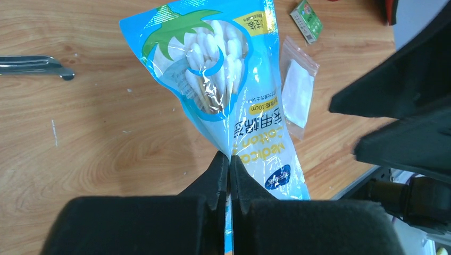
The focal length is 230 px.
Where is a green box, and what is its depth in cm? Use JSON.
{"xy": [307, 21], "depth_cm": 34.9}
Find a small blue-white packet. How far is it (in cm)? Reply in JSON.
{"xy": [202, 42], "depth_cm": 11.5}
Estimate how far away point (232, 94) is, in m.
0.121
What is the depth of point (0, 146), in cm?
16.9
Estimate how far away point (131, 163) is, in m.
0.220
